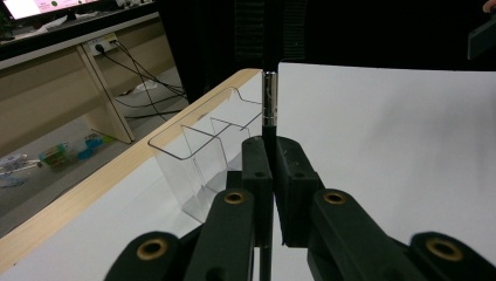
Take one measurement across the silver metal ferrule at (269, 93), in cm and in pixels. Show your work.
Actual span ≈ 2.2 cm
Edges: (269, 72), (269, 125)
Span in pixels = 125 - 72 = 53 px
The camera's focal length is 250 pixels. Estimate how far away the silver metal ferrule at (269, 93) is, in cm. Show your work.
Depth = focal length · actual span / span in pixels = 250 · 2.2 / 53 = 10.4 cm
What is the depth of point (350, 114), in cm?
40.5
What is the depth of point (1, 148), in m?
1.196
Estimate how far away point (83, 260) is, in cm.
27.2
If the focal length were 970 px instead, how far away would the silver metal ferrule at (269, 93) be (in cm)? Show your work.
Depth = focal length · actual span / span in pixels = 970 · 2.2 / 53 = 40.3 cm
